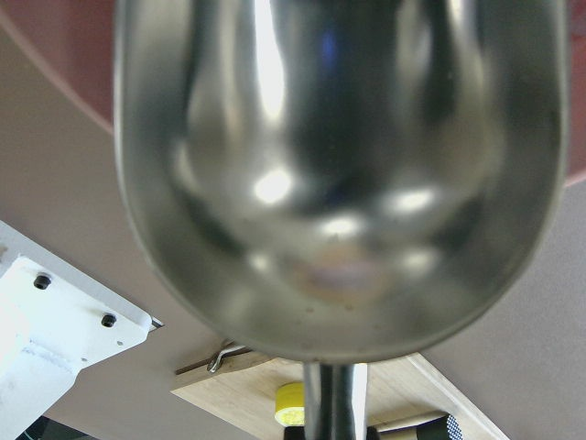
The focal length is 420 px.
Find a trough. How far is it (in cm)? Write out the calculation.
Location: (338, 164)
Edge pixels: (130, 219), (548, 219)
Size in the image = 548 − 130 = 418 px
Physical size ≈ 11.6 cm
Distance from the camera = focal length × physical size ÷ size in the image = 420 × 11.6 ÷ 418 = 11.7 cm
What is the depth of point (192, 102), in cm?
11.7
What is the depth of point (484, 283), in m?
0.116
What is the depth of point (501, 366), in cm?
37.8
